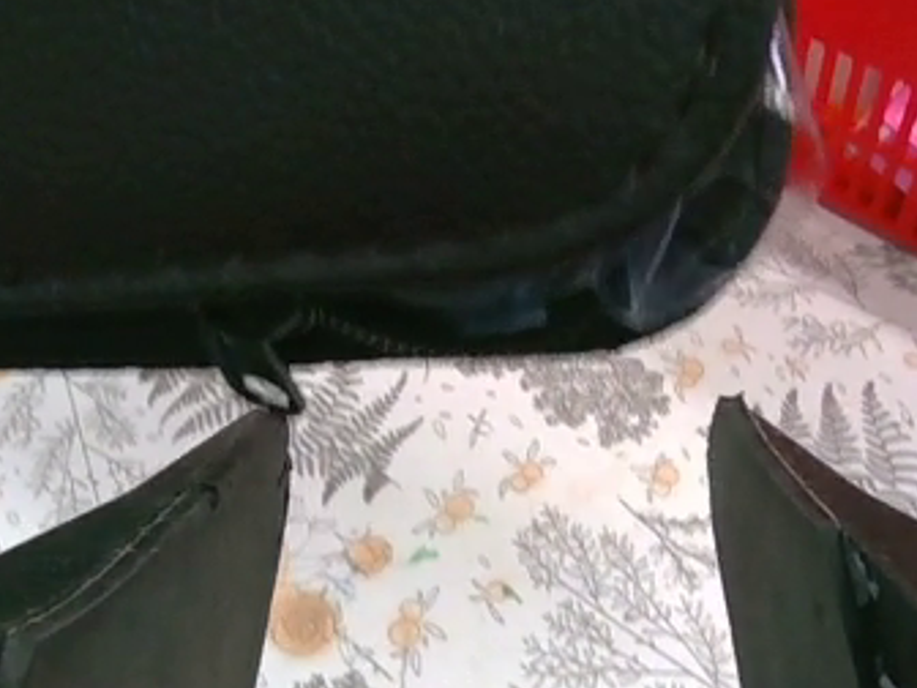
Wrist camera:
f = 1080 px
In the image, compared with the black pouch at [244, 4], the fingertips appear lower.
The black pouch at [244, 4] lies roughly 7.8 centimetres from the fingertips.
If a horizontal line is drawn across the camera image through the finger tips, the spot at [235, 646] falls below it.
